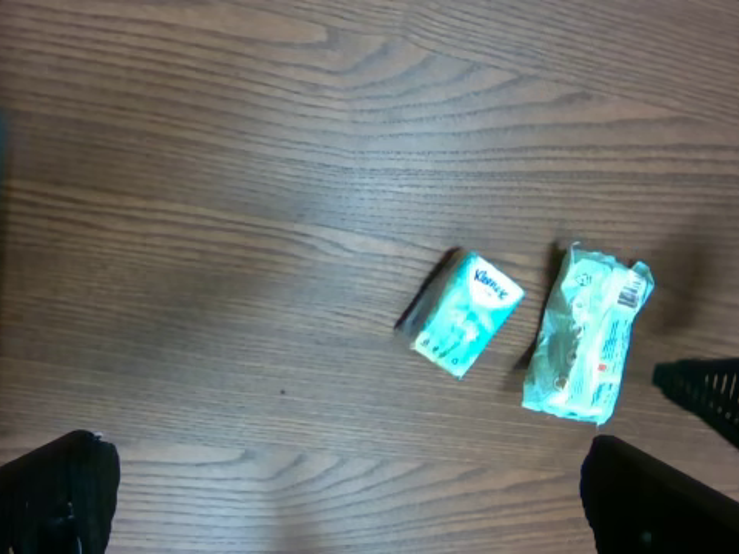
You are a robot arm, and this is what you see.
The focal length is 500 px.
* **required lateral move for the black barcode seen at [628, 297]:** right
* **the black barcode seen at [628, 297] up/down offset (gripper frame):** down 94 millimetres
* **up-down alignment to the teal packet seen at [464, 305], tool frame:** down 86 millimetres
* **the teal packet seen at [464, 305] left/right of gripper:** right
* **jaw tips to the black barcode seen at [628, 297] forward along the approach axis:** 237 millimetres
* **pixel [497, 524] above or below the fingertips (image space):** below
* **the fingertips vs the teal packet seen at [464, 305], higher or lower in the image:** lower
